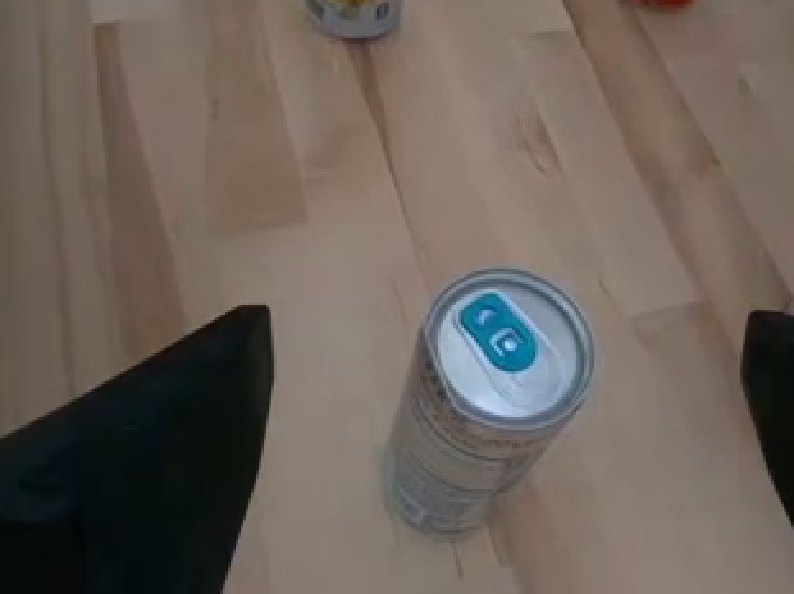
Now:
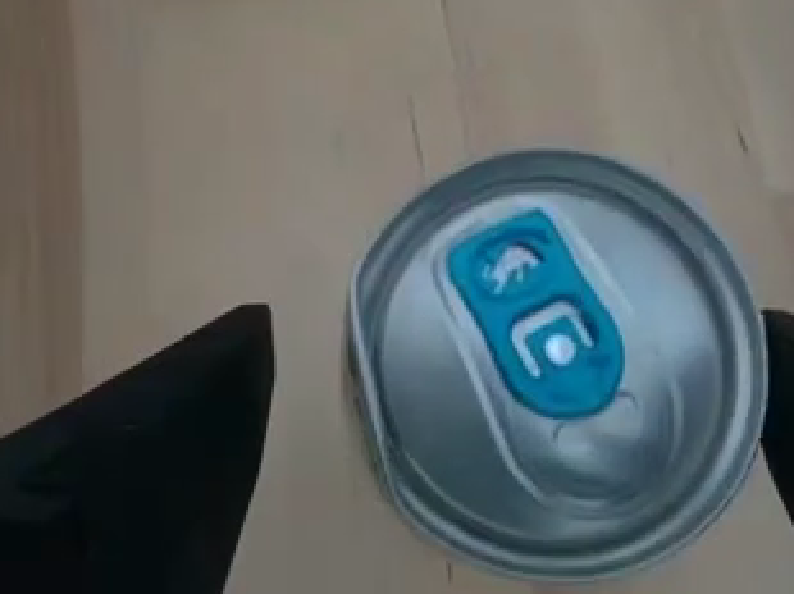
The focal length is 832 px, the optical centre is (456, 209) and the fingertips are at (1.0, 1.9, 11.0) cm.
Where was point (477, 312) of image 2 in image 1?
[474, 335]
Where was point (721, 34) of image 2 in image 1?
[581, 224]
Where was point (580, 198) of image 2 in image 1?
[509, 288]
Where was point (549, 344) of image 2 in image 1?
[505, 343]
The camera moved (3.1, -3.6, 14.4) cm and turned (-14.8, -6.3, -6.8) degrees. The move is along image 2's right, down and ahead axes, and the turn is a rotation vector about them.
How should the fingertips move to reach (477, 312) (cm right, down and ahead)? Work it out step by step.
Match in image 1: (474, 335)
Lens distortion: small
Without the rotation = (474, 335) rotated by (14.8, 6.3, 6.8) degrees = (564, 126)
Disparity in y = 126 − 312 = -186 px
Pixels from centre = 126 − 209 = -83 px
Depth = (focal length × move down − pixels from centre × move ahead) / disparity = (832 × (-3.6) − (-83) × 14.4) / (-186) = (-2995.2 − (-1195.2)) / (-186) = -1800 / (-186) = 9.7 cm
Right of the camera = (x − centre x) × depth / focal length = (477 − 456) × 9.7 / 832 = 0.2 cm
Down from the camera = (y − centre y) × depth / focal length = (312 − 209) × 9.7 / 832 = 1.2 cm
From the fingertips = (right, down, depth) − fingertips = (0.2, 1.2, 9.7) − (1.0, 1.9, 11.0) = (-0.8, -0.7, -1.3) cm
Between the fingers? maybe
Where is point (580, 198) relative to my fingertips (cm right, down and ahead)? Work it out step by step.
Match in image 1: (509, 288)
Lens distortion: too large to triangulate
Depth ≈ 10.4 cm
Right of the camera = (x − centre x) × depth / focal length = (580 − 456) × 10.4 / 832 = 1.6 cm
Down from the camera = (y − centre y) × depth / focal length = (198 − 209) × 10.4 / 832 = -0.1 cm
From the fingertips = (right, down, depth) − fingertips = (1.6, -0.1, 10.4) − (1.0, 1.9, 11.0) = (0.6, -2.0, -0.6) cm
Between the fingers? no
